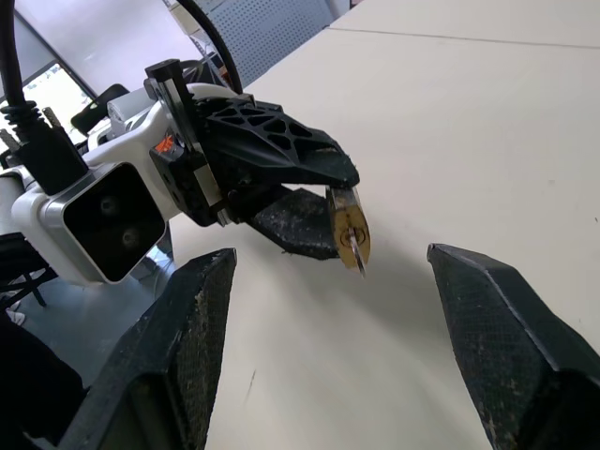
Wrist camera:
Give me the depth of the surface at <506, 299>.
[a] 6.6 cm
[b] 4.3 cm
a
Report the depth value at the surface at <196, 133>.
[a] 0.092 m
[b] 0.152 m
b
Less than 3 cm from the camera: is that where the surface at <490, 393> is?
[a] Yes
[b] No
b
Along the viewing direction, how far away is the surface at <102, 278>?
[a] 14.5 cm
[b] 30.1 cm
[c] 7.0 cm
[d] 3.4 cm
a
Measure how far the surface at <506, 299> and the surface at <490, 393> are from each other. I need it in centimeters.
1.9 cm
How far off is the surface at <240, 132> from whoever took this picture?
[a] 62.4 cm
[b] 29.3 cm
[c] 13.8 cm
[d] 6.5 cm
c
